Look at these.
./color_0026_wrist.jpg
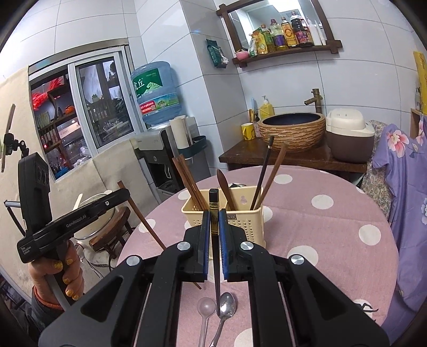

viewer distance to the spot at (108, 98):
92 centimetres
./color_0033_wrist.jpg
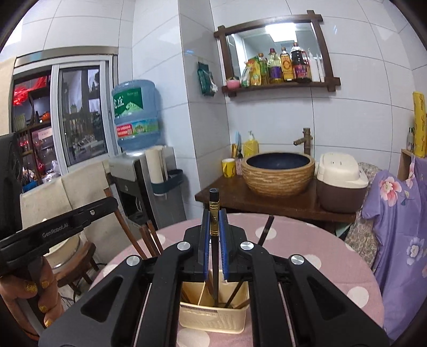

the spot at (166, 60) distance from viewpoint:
75 centimetres
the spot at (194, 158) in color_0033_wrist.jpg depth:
88 centimetres
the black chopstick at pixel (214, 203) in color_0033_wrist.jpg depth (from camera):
12 centimetres
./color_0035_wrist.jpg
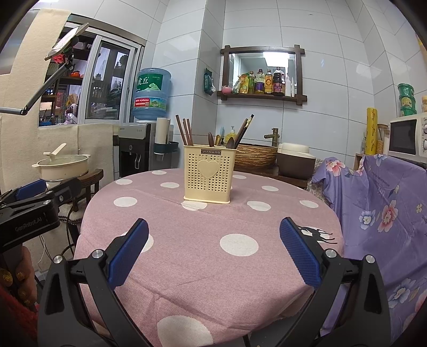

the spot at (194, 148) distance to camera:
43 centimetres
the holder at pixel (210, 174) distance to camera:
44 centimetres
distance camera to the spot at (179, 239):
28 centimetres
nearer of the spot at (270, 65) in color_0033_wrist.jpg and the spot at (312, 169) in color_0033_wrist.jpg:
the spot at (312, 169) in color_0033_wrist.jpg
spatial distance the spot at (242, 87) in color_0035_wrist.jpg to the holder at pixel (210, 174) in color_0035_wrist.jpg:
108 centimetres
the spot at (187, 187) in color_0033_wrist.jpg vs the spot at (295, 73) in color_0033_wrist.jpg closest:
the spot at (295, 73) in color_0033_wrist.jpg
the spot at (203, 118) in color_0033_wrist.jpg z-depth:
90 centimetres
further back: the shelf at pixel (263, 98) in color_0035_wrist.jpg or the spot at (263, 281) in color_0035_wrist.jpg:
the shelf at pixel (263, 98) in color_0035_wrist.jpg
